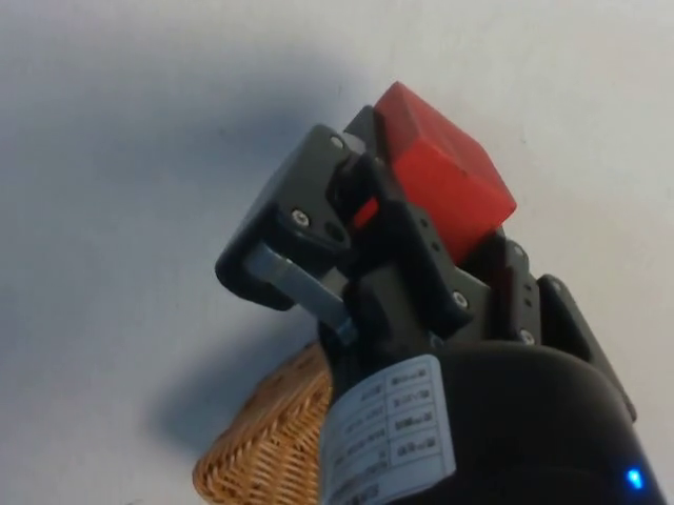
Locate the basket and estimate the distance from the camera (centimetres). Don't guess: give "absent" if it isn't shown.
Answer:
column 264, row 453, 42.7 centimetres
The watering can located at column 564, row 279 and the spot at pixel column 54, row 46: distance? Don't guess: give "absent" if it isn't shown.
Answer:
absent
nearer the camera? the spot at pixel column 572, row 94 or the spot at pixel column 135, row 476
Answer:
The spot at pixel column 572, row 94.
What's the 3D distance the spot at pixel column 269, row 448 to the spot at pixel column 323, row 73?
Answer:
Around 25.1 centimetres.
